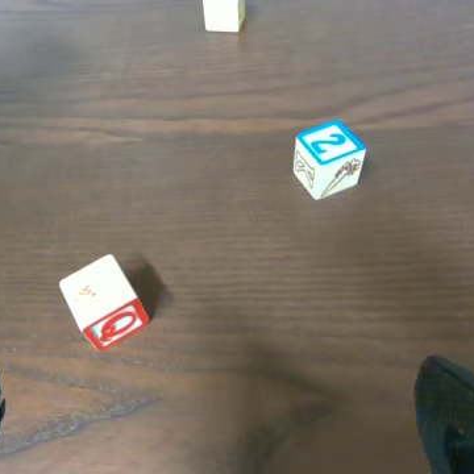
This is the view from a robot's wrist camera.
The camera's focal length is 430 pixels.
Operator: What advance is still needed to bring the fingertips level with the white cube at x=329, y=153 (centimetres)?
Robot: approx. 16.4 cm
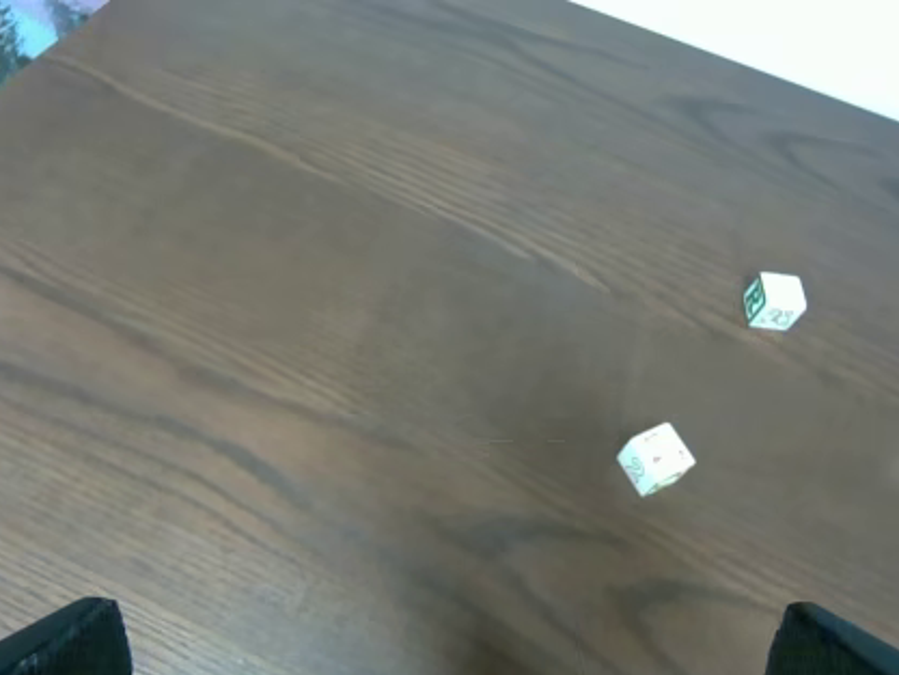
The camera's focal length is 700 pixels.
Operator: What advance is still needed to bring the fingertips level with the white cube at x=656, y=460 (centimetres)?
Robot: approx. 29.2 cm
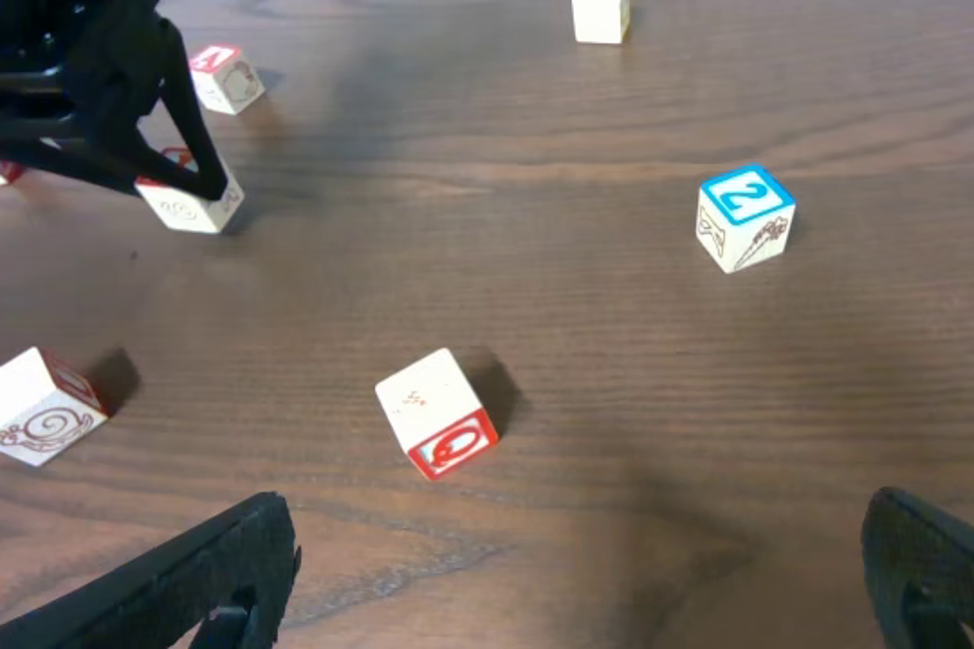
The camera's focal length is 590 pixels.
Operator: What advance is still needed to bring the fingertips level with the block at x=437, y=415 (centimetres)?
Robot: approx. 10.0 cm
